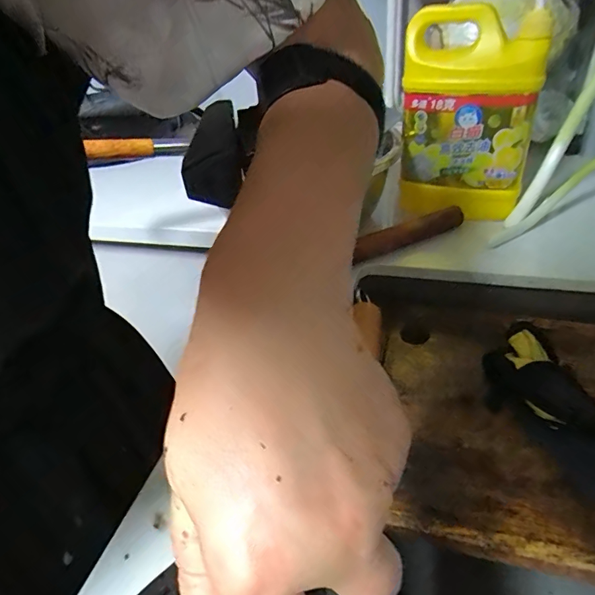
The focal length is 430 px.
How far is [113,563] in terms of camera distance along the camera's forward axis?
250mm

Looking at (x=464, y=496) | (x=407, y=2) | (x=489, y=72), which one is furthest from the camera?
(x=407, y=2)

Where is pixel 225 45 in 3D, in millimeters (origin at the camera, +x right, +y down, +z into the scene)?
(-33, -118, 200)

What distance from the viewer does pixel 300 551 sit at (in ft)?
0.372

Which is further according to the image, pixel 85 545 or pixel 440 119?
pixel 440 119

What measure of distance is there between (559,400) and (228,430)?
0.300 m

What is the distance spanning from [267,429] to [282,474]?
13mm

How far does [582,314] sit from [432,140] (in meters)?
0.249

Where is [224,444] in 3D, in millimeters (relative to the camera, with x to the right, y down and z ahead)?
(-20, 42, 123)

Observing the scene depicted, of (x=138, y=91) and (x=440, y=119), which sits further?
(x=440, y=119)

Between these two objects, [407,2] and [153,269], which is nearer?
[153,269]

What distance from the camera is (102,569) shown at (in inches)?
9.76

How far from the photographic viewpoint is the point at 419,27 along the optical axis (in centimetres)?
43.8

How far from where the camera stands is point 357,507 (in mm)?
119

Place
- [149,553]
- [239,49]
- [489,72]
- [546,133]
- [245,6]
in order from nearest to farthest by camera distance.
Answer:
[245,6], [239,49], [149,553], [489,72], [546,133]

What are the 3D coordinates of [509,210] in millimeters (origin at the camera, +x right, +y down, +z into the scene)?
(255, -104, 500)

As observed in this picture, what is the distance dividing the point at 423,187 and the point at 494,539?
382mm

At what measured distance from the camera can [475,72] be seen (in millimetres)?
436

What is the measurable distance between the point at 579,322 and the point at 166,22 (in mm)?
454

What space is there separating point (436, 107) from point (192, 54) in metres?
0.341

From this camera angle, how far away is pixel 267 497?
0.379 feet

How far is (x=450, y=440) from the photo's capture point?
34.7cm

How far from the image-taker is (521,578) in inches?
14.61
